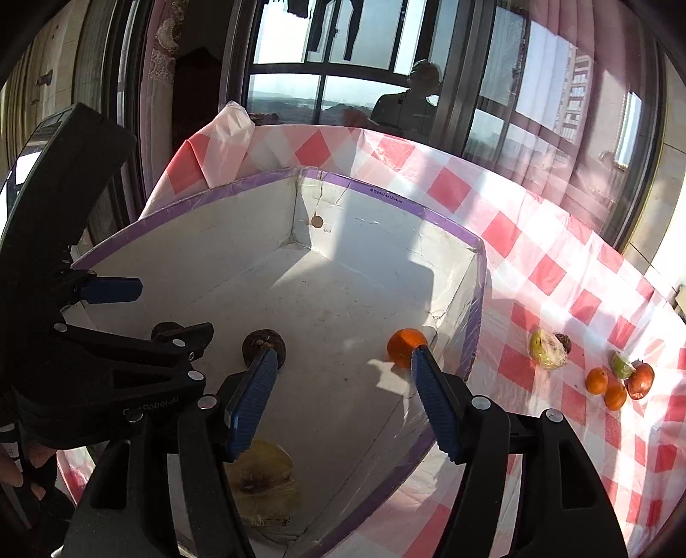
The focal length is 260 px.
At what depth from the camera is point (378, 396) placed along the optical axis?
0.737 ft

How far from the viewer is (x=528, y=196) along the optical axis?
0.323 m

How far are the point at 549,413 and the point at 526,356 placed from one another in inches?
11.38

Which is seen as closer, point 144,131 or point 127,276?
point 127,276

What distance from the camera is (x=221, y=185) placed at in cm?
24.4

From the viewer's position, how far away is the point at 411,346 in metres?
0.235

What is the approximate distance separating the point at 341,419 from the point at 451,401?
0.499 ft

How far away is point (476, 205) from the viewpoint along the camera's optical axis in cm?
37.4

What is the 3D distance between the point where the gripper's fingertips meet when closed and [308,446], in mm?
108

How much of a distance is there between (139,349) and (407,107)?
583 mm

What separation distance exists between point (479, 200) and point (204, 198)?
1.266 feet

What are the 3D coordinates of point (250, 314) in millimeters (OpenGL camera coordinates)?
(-102, -32, -274)

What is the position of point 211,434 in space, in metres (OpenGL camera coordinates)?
(-0.039, -0.044, -0.061)

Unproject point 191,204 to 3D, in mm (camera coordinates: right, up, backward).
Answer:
(-151, 79, -222)

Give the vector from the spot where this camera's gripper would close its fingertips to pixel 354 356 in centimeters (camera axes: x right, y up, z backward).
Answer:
(0.9, -3.3, -12.7)

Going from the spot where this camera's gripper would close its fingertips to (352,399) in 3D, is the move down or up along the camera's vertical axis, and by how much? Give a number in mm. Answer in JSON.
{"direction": "down", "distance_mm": 64}

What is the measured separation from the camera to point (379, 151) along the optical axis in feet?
1.350

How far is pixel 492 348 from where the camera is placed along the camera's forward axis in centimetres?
29.1

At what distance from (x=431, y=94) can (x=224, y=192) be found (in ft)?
1.464

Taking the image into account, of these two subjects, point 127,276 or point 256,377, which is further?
point 127,276

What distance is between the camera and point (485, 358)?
0.277 m

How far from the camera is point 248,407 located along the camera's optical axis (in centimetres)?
7.7

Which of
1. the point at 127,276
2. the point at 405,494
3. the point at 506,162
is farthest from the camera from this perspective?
the point at 506,162

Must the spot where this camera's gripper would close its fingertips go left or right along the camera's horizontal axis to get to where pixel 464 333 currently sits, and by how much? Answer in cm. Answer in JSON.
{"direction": "right", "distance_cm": 7.7}

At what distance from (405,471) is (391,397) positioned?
0.150 metres

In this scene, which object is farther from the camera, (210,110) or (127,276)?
(210,110)

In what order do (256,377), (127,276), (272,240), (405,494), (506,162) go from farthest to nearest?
1. (506,162)
2. (272,240)
3. (127,276)
4. (405,494)
5. (256,377)
